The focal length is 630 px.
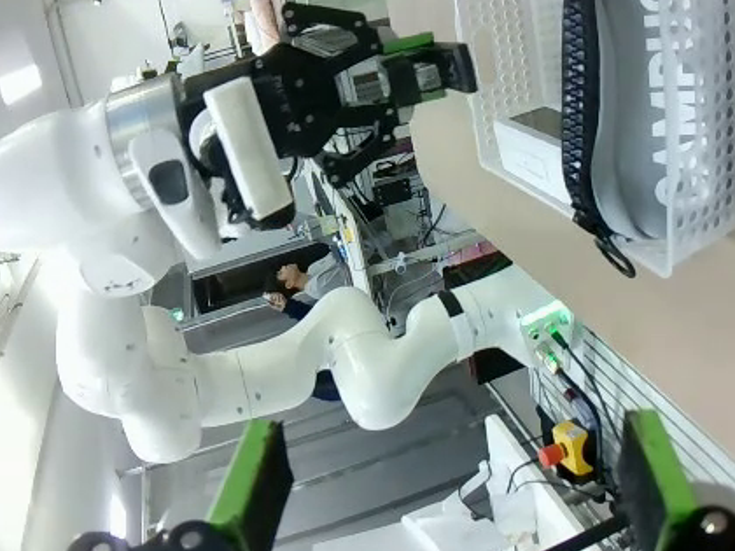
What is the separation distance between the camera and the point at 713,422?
18.67 inches

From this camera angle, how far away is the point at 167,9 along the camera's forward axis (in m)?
5.134

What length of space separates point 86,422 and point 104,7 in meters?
3.617

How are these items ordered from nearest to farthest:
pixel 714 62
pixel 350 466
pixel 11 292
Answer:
pixel 714 62
pixel 11 292
pixel 350 466

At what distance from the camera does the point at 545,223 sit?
684mm

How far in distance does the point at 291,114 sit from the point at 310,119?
14mm

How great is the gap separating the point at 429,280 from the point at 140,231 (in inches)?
93.55

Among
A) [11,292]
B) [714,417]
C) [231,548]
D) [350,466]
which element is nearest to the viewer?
[231,548]

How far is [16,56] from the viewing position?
3781 mm

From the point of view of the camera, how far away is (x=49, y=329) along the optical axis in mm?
3502

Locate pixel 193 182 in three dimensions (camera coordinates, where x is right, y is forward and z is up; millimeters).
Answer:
(-109, 381, 56)

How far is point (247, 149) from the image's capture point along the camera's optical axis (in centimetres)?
33.2

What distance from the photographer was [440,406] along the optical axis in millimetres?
4047

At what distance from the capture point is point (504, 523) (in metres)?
1.201

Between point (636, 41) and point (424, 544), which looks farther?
point (424, 544)

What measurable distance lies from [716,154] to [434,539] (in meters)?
1.053

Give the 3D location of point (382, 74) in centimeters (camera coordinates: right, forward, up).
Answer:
(0.9, 42.2, 13.9)

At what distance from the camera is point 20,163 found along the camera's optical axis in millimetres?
391

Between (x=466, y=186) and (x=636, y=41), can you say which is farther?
(x=466, y=186)

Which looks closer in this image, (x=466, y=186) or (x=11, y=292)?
(x=466, y=186)

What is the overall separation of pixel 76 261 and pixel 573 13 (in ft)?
1.269

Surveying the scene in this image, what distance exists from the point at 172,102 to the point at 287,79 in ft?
0.258

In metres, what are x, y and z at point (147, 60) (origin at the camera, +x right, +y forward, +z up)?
(-2.028, 5.287, 1.918)
